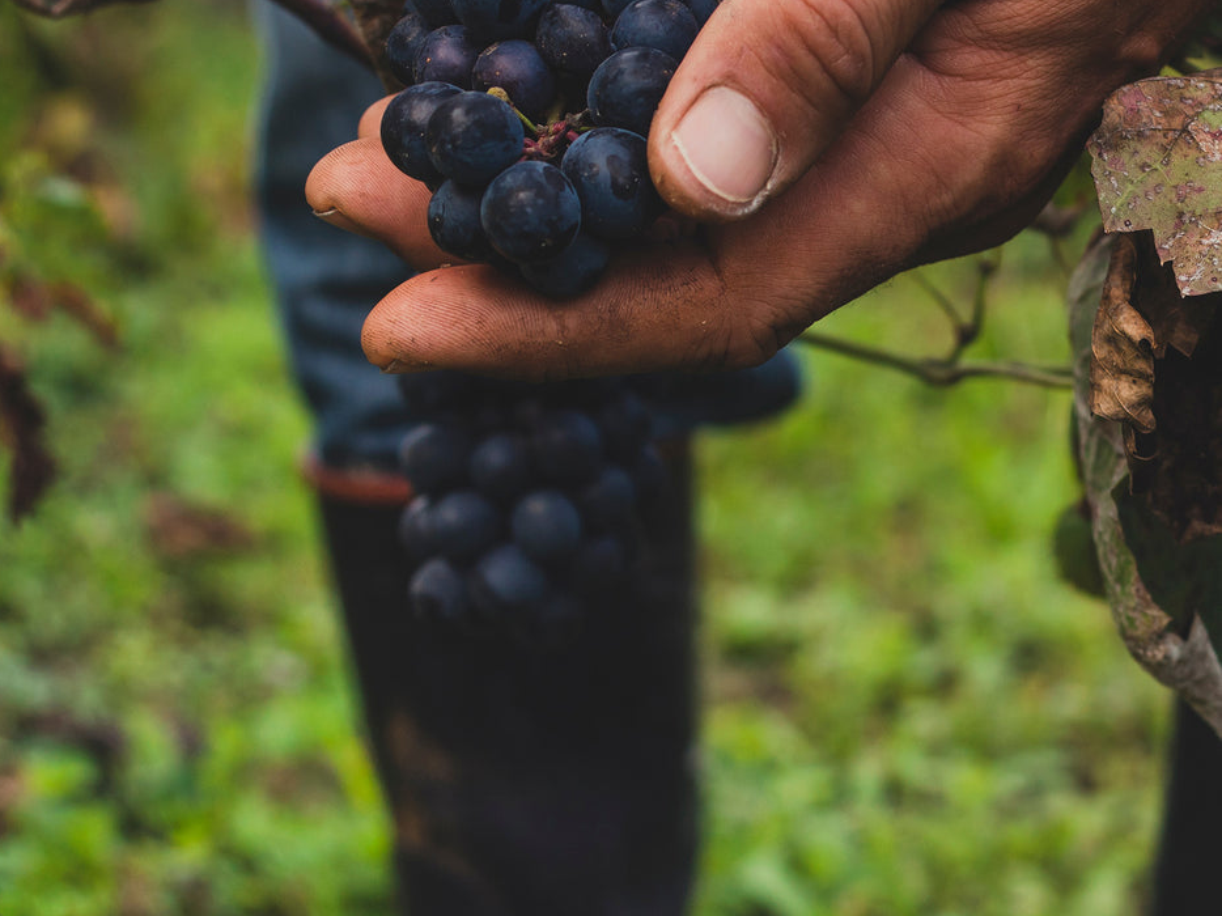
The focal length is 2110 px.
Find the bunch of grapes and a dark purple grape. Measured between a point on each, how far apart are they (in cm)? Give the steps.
Bunch of grapes: at (550, 15), depth ≈ 39.4 cm
Dark purple grape: at (612, 182), depth ≈ 37.8 cm
Offset in the image plane ≈ 3.4 cm
Depth offset = 39.4 - 37.8 = 1.6 cm
Total distance = √(offset in the image plane² + depth offset²) = √(3.4² + 1.6²) = 3.8 cm
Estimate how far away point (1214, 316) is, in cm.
41.9
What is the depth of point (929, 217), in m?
0.420
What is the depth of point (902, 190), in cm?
41.6
